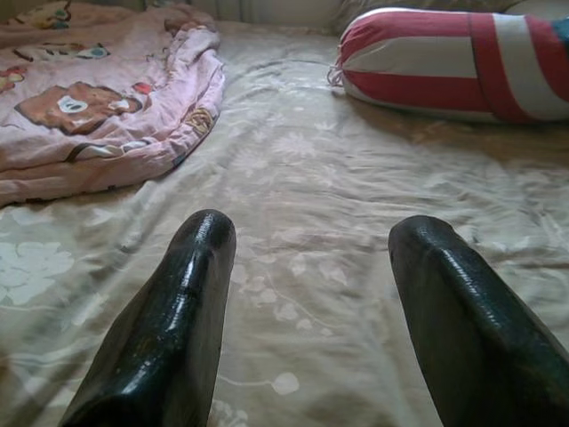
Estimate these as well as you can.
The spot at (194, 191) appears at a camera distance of 54 centimetres.
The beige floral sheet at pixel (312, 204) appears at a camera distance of 54 centimetres.
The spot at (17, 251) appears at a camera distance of 41 centimetres.
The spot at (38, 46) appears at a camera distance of 94 centimetres.
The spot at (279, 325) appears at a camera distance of 37 centimetres.
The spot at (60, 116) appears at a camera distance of 67 centimetres.
